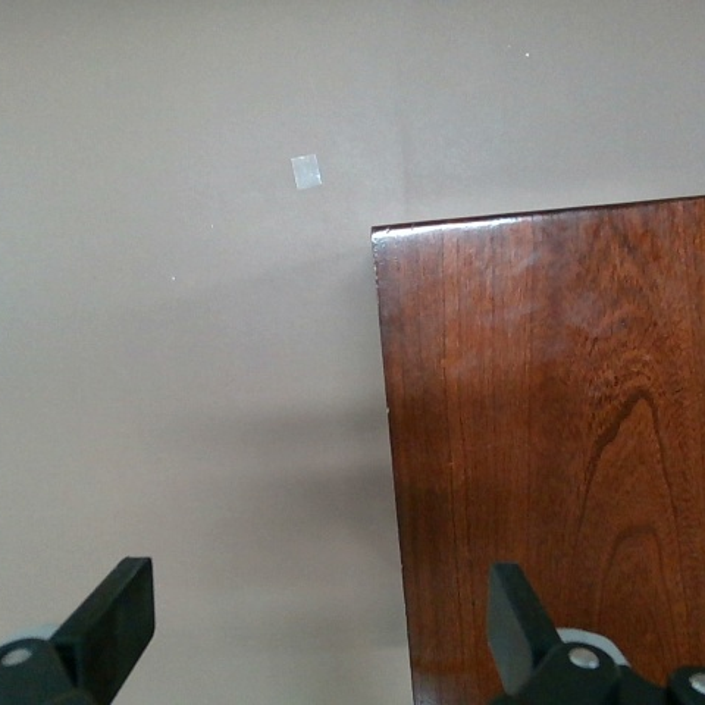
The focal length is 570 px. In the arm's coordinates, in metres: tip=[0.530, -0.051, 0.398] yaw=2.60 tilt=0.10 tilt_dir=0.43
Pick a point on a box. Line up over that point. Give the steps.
Box: at (604, 441)
Where the gripper would land: (370, 353)
Error right in the picture ~ 0.153 m
Error up in the picture ~ -0.023 m
Picture right, in the arm's axes = (cos(yaw), sin(yaw)) = (cos(2.60), sin(2.60)) = (-0.857, 0.516)
Picture up, in the arm's axes = (-sin(yaw), cos(yaw)) = (-0.516, -0.857)
Move = error right * picture right + error up * picture up = 0.153 * (-0.857, 0.516) + (-0.023) * (-0.516, -0.857) = (-0.119, 0.099) m
Goal = tip + move = (0.530, -0.051) + (-0.119, 0.099) = (0.411, 0.048) m
Distance to move = sqrt((-0.119)**2 + 0.099**2) = 0.155 m
Lined up before the move (within 0.02 m)? 0.155 >= 0.02, so no
